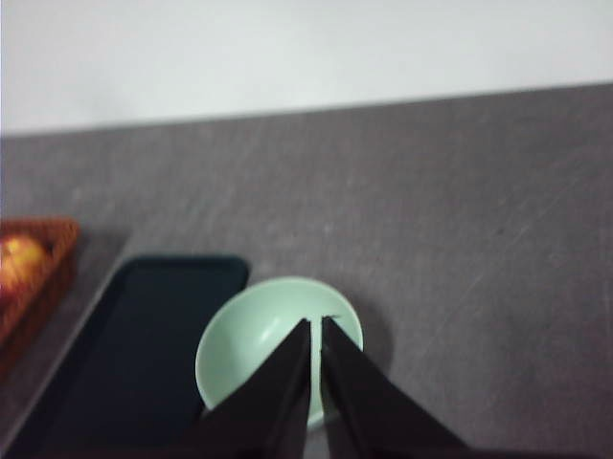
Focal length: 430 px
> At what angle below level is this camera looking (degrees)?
44 degrees
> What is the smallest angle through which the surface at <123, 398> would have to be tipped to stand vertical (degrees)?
89 degrees
